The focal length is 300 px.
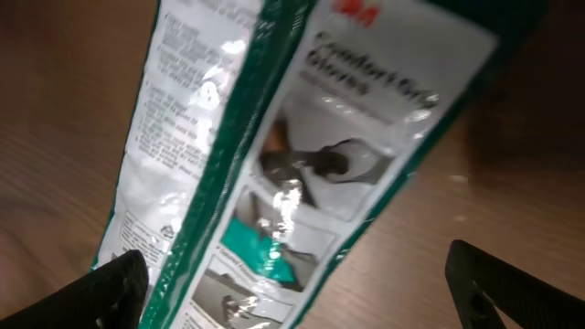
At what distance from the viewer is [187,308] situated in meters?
0.177

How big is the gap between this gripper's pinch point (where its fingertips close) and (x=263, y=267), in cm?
5.6

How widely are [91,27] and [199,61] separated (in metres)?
0.083

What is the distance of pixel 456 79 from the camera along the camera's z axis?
0.337 ft

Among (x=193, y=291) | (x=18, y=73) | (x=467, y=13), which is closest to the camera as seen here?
(x=467, y=13)

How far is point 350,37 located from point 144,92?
0.348 feet

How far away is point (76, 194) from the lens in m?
0.207

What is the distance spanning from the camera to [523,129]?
0.109m

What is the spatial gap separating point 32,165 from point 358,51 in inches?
9.59

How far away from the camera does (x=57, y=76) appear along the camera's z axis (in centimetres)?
18.3

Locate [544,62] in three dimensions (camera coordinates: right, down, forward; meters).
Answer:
(0.088, -0.035, 0.101)

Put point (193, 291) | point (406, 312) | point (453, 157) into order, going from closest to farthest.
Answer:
point (453, 157)
point (406, 312)
point (193, 291)

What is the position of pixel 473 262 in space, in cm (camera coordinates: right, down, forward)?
(5.0, 2.7, 8.0)

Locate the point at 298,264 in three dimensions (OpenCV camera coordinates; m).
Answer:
(0.004, 0.049, 0.143)

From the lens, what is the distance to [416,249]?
136 mm

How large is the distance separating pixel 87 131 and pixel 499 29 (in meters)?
0.219

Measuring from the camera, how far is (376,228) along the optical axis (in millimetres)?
139

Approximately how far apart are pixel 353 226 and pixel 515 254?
0.220 feet

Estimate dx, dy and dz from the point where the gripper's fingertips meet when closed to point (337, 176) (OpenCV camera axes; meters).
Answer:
(0.020, -0.029, 0.029)

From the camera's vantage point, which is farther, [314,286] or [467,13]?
[314,286]

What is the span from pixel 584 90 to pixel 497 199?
46 millimetres

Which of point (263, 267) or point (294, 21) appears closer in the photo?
point (294, 21)

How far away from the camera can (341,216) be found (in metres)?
0.131

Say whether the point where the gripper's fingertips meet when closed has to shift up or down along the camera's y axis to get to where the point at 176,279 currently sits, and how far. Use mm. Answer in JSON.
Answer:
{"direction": "down", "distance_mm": 34}

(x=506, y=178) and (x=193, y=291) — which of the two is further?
(x=193, y=291)

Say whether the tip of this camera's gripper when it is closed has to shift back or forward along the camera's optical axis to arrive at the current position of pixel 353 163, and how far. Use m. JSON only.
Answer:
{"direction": "forward", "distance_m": 0.026}

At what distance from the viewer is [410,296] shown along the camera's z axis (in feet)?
0.469
